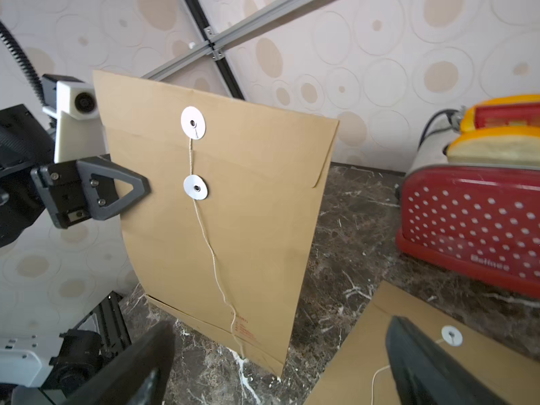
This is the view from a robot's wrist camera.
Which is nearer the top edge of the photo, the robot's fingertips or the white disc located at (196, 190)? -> the white disc located at (196, 190)
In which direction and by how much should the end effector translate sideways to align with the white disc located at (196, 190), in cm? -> left by 9 cm
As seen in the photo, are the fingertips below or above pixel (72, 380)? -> above
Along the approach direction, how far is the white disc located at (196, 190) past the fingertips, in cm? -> 14 cm
